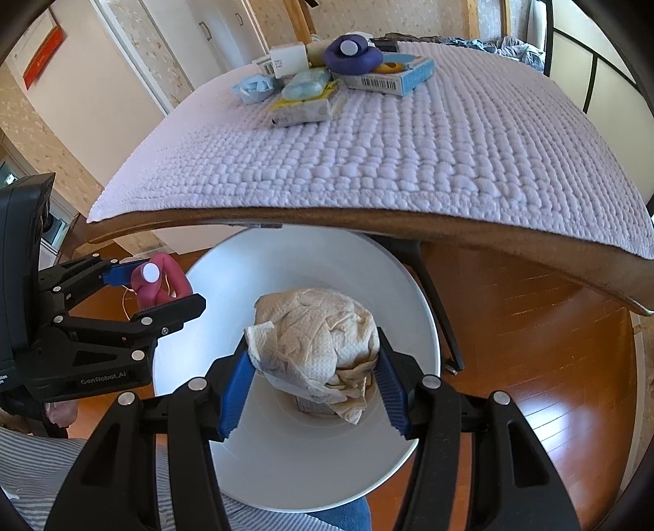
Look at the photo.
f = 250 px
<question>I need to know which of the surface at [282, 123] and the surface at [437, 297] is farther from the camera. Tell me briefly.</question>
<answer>Probably the surface at [437, 297].</answer>
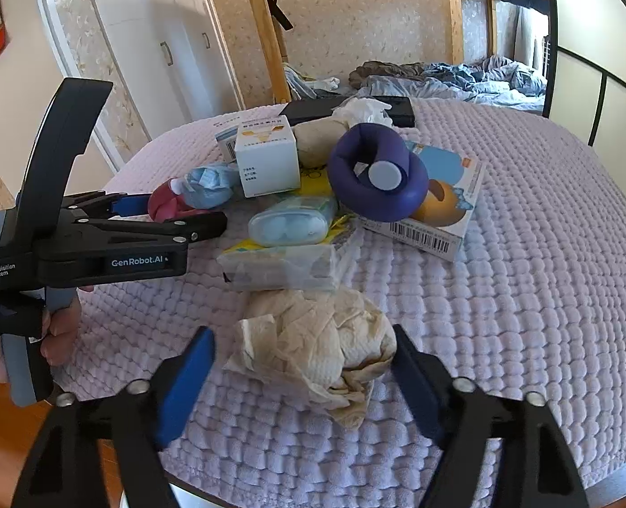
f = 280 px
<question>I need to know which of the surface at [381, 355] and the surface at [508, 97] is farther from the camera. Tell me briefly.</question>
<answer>Probably the surface at [508, 97].</answer>
